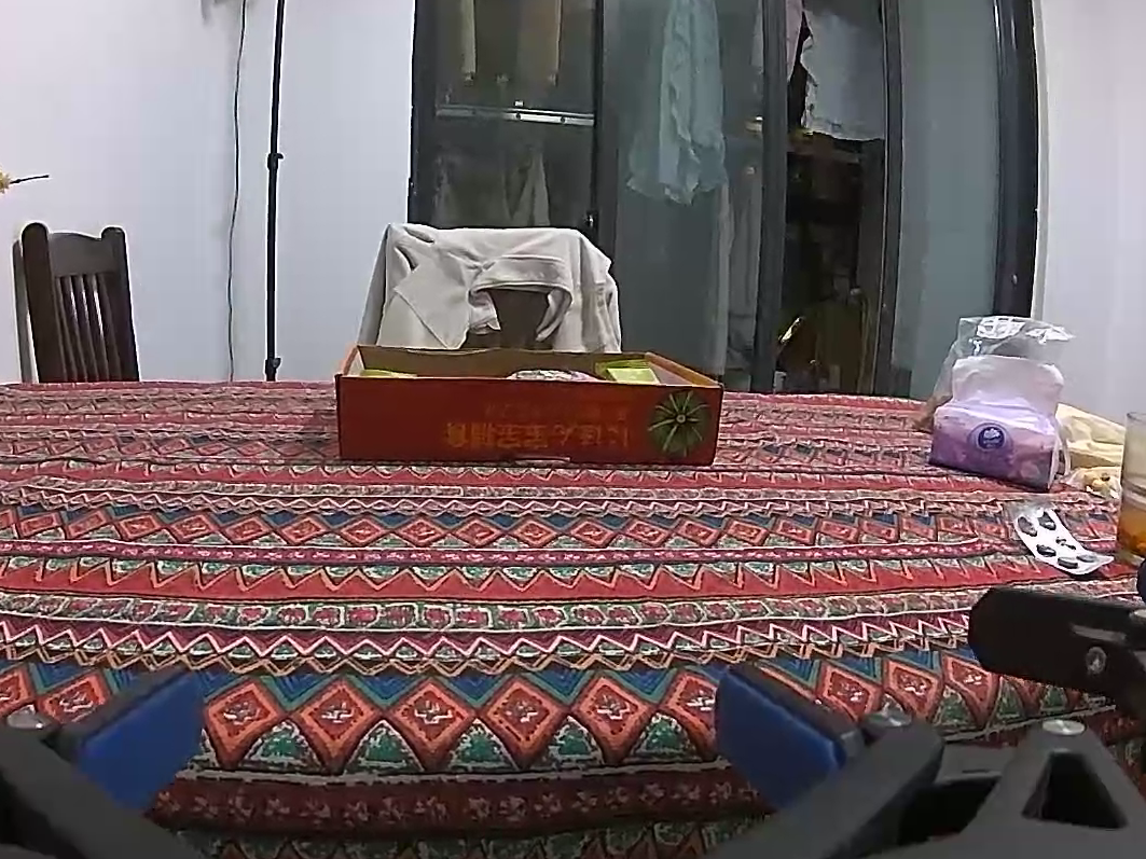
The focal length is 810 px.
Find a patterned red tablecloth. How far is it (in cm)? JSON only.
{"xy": [359, 575], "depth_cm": 42.9}
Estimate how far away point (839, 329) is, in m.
3.350
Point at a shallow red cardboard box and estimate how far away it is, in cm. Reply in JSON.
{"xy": [528, 423], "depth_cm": 65.6}
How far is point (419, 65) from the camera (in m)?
2.123
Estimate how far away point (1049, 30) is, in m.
2.099
